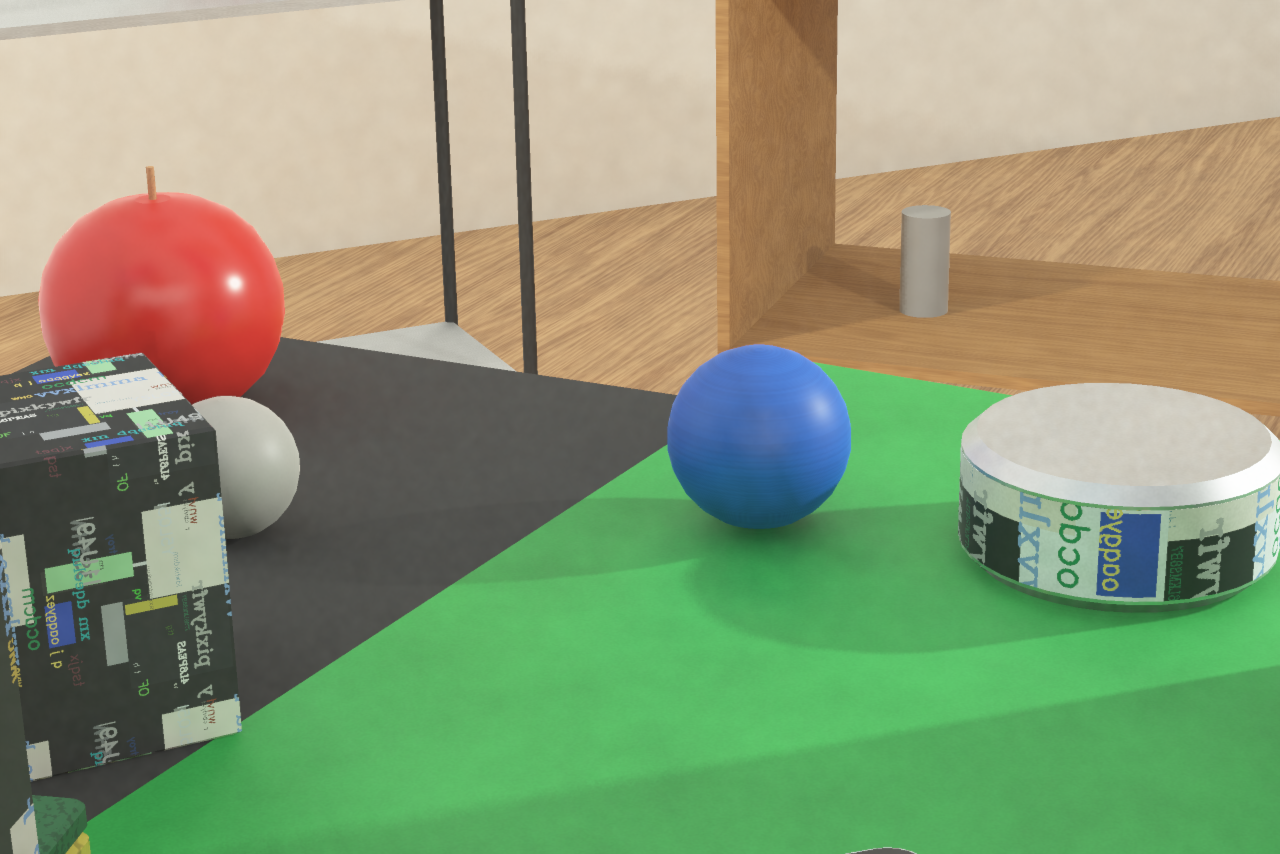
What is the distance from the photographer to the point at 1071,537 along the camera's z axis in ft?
1.954

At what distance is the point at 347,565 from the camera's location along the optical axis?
639 millimetres

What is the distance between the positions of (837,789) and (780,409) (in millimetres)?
138

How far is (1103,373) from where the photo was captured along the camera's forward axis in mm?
1665

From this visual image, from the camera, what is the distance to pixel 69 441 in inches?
20.29

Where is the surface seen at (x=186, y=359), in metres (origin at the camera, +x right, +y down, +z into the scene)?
(-0.137, -0.020, 0.713)

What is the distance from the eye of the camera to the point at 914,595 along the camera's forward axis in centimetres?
61.5

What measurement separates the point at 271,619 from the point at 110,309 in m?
0.145

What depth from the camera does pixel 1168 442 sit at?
61.8cm

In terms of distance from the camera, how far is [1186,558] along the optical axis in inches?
23.37

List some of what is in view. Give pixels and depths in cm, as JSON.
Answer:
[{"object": "can", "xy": [1120, 496], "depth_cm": 59.0}]

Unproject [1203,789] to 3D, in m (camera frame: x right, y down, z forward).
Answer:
(0.124, 0.080, 0.518)

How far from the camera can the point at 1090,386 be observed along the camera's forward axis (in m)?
0.659

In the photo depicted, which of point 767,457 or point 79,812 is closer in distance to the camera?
point 79,812

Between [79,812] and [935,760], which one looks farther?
[935,760]

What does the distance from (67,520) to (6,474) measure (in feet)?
0.058

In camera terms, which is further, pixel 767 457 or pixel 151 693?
pixel 767 457

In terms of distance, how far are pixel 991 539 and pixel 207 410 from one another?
214 millimetres
